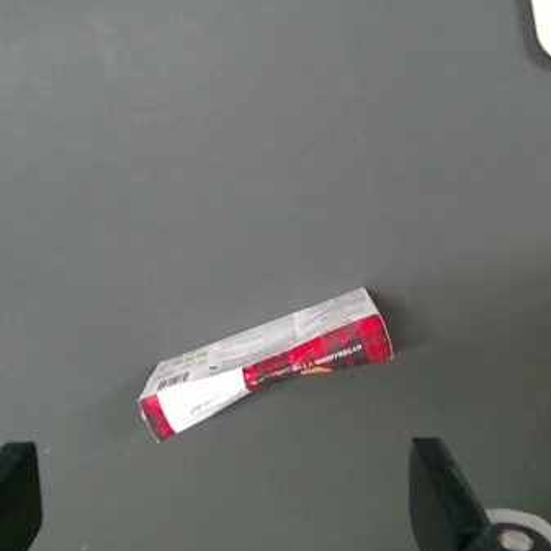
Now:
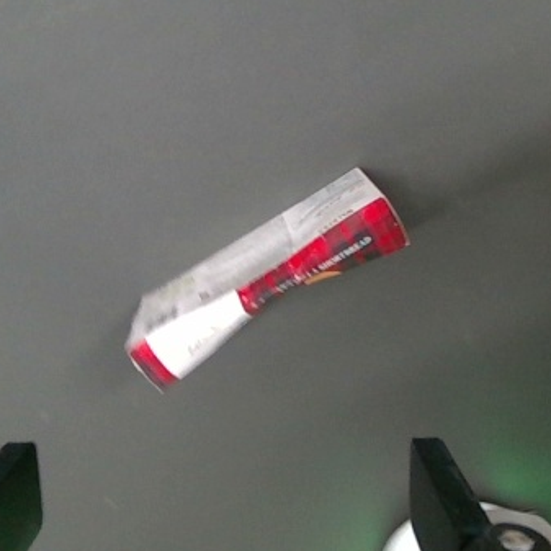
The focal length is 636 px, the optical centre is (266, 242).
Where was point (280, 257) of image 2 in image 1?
[284, 347]
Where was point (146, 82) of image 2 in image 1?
[203, 183]
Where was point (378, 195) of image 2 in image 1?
[374, 311]
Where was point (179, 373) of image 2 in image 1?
[177, 429]
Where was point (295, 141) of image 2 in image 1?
[315, 254]
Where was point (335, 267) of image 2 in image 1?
[328, 364]
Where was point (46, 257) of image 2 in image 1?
[87, 309]
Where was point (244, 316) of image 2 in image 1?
[243, 390]
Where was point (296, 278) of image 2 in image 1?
[294, 367]
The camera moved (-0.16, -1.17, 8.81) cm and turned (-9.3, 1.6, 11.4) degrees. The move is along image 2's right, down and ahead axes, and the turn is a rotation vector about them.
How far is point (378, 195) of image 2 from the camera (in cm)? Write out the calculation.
Match in image 1: (374, 311)
Lens distortion: small
Corrected for the turn = (374, 311) rotated by (9.3, -1.6, -11.4) degrees = (357, 187)
Shift in x = 357 − 378 = -21 px
Pixels from centre = 357 − 266 = 91 px
Depth = (focal length × move right − pixels from centre × move ahead) ÷ shift = (636 × (-0.16) − 91 × 8.81) ÷ (-21) = (-101.76 − 801.71) ÷ (-21) = -903.47 ÷ (-21) = 43.0 cm
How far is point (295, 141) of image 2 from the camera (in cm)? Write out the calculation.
Match in image 1: (315, 254)
Lens distortion: small
Corrected for the turn = (315, 254) rotated by (9.3, -1.6, -11.4) degrees = (289, 143)
Shift in x = 289 − 295 = -6 px, too small to triangulate
Depth by eye ≈ 50.8 cm
